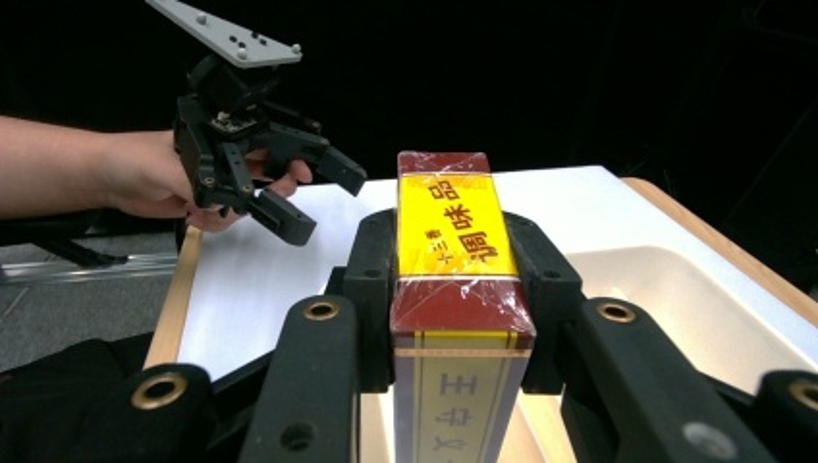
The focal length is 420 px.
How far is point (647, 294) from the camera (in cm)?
28.6
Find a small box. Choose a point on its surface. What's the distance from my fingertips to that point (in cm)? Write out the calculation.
Where the fingertips would meet: at (441, 255), depth ≈ 11.2 cm
Small box: at (463, 332), depth ≈ 7.1 cm
Forward = object depth - fingertip depth = 7.1 - 11.2 = -4.1 cm
Right of the fingertips ≈ 0.1 cm
Down from the fingertips ≈ 1.1 cm
Straight-line distance = sqrt(forward^2 + right^2 + down^2) = sqrt((-4.1)^2 + 0.1^2 + 1.1^2) = 4.2 cm
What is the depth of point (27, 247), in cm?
123.4
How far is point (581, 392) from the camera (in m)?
0.070
